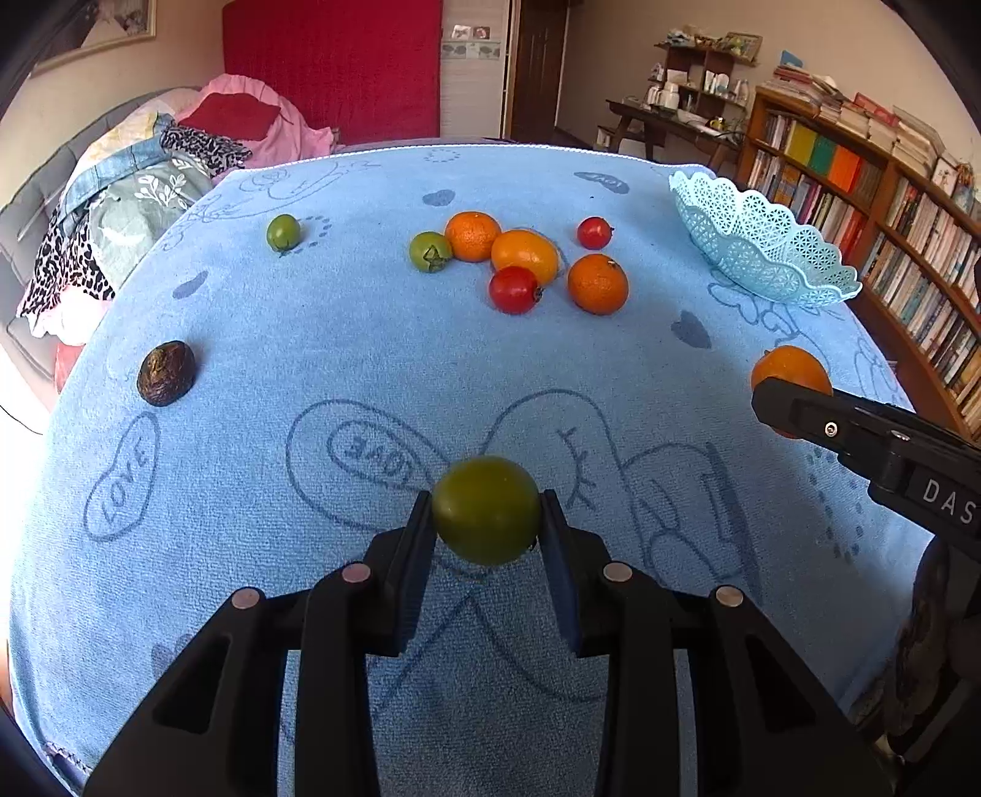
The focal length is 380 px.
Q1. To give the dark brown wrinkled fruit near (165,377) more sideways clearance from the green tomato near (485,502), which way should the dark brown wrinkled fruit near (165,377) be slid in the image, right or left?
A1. left

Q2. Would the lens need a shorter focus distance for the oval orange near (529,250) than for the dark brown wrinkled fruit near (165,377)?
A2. no

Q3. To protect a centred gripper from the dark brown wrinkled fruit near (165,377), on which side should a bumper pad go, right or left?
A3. left

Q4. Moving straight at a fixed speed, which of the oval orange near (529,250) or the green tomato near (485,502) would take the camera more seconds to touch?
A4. the oval orange

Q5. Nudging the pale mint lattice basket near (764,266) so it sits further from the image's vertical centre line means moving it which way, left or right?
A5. right

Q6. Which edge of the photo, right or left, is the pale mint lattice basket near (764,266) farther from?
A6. left

